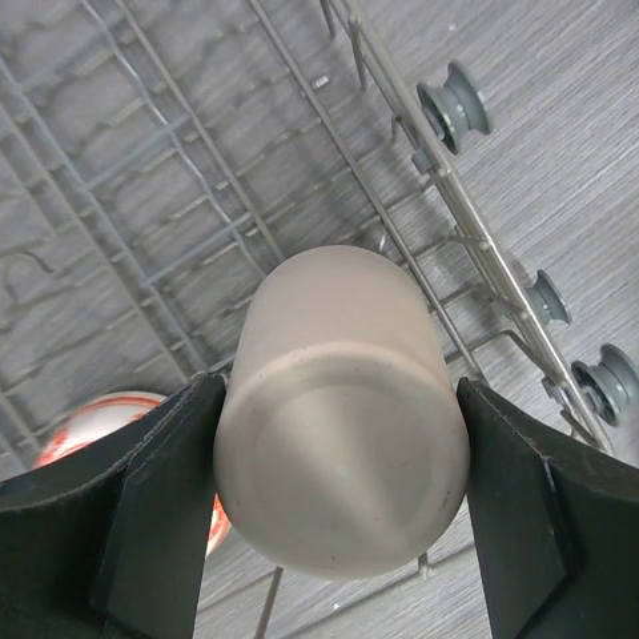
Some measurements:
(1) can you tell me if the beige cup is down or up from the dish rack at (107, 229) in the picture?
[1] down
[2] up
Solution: [1] down
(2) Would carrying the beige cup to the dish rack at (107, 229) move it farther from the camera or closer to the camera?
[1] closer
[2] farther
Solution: [2] farther
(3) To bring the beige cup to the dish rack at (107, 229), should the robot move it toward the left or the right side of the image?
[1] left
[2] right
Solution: [1] left
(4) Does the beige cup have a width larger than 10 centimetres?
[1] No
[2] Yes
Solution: [1] No
